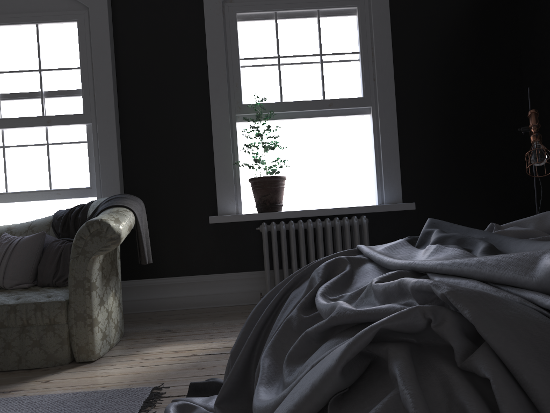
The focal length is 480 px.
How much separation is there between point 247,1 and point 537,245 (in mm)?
4079

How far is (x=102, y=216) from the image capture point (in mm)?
3216

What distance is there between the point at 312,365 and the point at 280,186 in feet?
11.8

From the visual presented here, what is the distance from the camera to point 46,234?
13.0 ft

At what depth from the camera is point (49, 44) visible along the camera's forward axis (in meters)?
4.68

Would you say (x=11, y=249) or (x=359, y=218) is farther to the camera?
(x=359, y=218)

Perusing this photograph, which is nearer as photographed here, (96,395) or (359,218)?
(96,395)

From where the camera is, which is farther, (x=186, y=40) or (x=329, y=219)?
(x=186, y=40)

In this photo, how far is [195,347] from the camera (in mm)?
3332

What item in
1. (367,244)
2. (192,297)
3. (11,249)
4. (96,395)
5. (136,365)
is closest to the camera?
(96,395)

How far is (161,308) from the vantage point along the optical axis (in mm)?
4759

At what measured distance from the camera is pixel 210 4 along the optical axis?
4683 mm

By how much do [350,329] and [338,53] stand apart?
416 centimetres

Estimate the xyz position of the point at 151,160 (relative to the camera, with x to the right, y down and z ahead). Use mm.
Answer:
(-1247, -559, 4797)

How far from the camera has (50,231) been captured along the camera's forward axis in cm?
406

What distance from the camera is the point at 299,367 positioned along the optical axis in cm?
122

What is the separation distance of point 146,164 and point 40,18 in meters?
1.74

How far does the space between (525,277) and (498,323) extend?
8.7 inches

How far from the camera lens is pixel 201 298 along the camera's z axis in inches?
188

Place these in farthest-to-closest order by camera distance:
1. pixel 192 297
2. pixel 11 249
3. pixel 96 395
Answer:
pixel 192 297 → pixel 11 249 → pixel 96 395

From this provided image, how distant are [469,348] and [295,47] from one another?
4391 mm

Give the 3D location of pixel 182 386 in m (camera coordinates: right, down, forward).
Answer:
(-0.50, 0.92, 2.56)

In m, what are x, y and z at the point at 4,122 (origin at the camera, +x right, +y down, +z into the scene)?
(-2.63, -0.90, 4.63)
